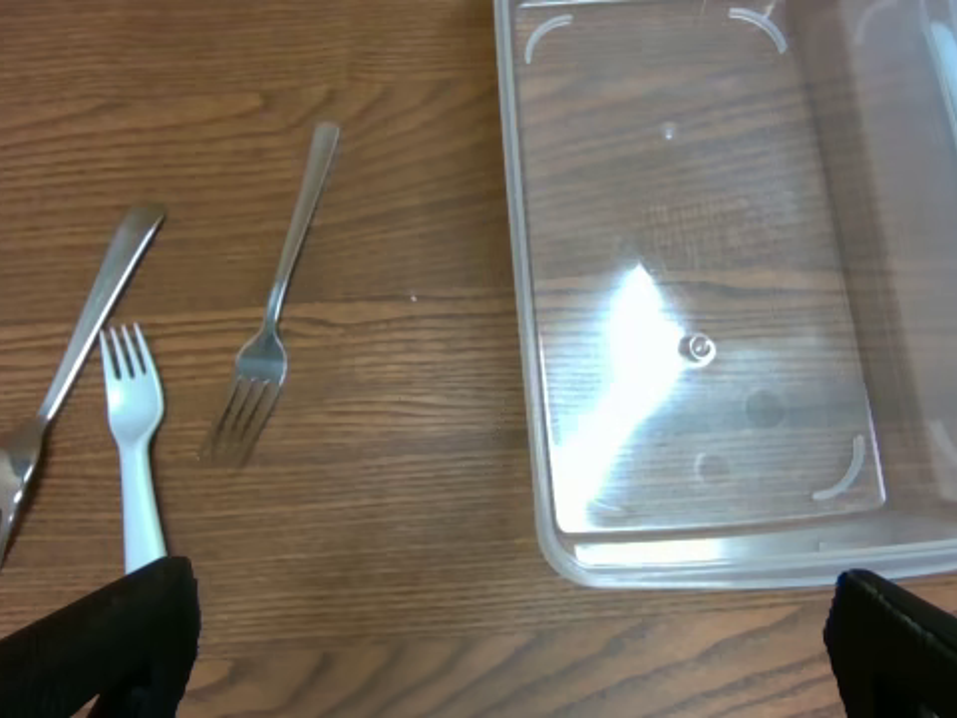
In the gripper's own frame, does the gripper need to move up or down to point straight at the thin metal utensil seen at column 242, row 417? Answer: down
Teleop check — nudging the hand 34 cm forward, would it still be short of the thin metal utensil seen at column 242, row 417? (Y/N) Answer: N.
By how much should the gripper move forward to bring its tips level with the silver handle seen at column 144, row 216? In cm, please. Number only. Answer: 25.2
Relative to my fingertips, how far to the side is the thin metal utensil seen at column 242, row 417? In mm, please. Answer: left 128
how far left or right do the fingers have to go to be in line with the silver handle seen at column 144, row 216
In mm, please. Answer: left 187
